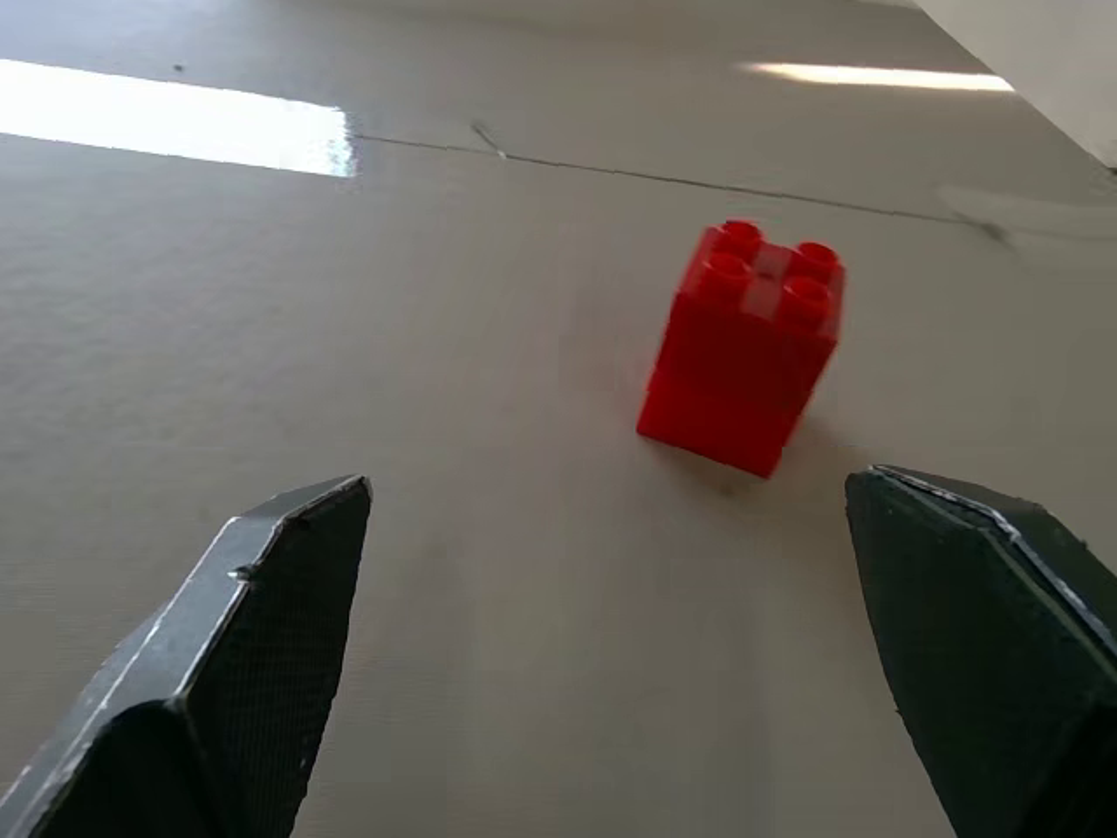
Could you tell me how long the red cube near (746, 343) is in the real world?
A) 2.2cm
B) 3.4cm
C) 5.2cm

C

Teleop here, how wide is the red cube near (746, 343) so I can set the jaws?
A) 5.1cm
B) 3.3cm

B

Quick one: depth of the red cube near (746, 343)?
A) 25.1cm
B) 14.3cm

B

